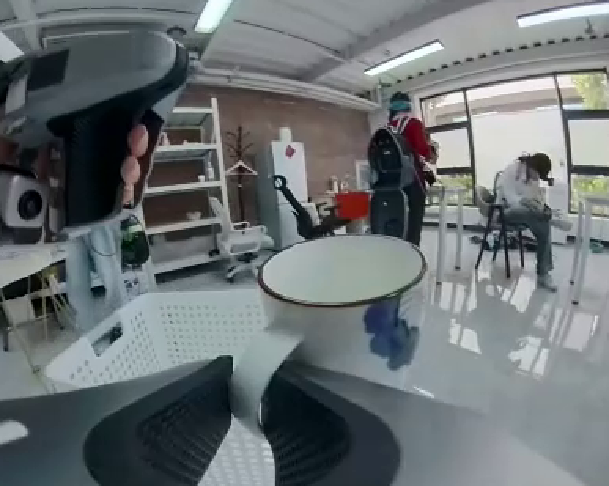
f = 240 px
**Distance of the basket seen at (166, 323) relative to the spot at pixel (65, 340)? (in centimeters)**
Between the spot at pixel (65, 340) and the basket seen at (166, 323), the distance is 164.3 cm.

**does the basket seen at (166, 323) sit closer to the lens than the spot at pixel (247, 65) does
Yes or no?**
yes

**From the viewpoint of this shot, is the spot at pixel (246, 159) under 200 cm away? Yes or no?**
no

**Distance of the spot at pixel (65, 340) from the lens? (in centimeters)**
The distance from the camera to the spot at pixel (65, 340) is 109.1 cm.

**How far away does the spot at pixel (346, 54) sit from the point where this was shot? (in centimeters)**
The spot at pixel (346, 54) appears at a camera distance of 301.3 cm.

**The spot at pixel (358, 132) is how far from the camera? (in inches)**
The distance between the lens and the spot at pixel (358, 132) is 192.6 in.

